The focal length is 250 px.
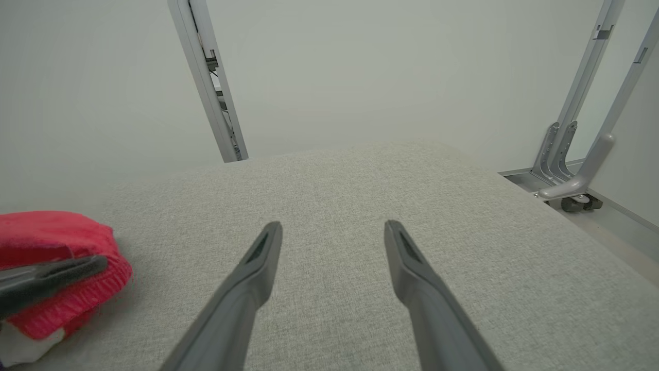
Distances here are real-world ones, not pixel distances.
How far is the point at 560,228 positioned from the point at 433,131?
0.574m

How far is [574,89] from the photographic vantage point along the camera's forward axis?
0.725 m

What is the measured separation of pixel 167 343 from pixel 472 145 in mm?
883

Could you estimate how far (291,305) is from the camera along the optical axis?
177mm

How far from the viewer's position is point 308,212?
0.264 metres

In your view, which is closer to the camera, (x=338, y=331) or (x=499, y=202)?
(x=338, y=331)

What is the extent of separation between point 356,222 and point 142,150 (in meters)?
0.644

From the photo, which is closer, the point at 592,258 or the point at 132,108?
the point at 592,258

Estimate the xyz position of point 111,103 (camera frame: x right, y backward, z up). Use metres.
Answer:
(-0.494, -0.562, 0.232)

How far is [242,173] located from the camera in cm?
36.1

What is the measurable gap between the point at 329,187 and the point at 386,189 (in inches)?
2.64

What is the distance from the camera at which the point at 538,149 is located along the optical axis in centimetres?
83.6

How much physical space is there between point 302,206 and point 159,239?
141 millimetres

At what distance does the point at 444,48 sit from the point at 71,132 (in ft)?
3.034

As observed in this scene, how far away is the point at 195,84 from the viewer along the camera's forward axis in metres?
0.578

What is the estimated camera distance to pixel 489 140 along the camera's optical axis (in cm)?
79.1

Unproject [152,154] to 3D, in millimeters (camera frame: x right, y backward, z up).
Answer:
(-449, -640, 129)

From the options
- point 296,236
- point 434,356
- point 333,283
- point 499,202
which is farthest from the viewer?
point 499,202

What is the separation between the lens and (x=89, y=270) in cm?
14.8

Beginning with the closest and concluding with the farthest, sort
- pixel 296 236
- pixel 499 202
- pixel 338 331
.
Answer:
pixel 338 331 < pixel 296 236 < pixel 499 202

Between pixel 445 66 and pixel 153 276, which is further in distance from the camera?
pixel 445 66

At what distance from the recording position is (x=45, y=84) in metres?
0.516

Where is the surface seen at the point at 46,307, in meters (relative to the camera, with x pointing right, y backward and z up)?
(-0.160, -0.135, -0.058)
